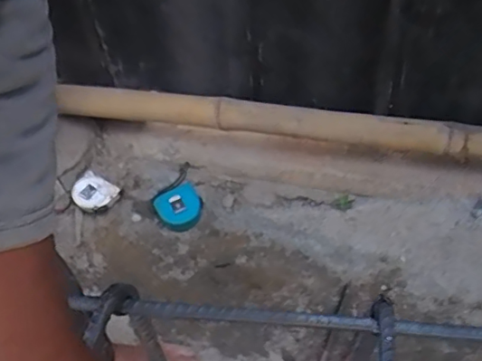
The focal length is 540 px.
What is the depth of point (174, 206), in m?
0.980
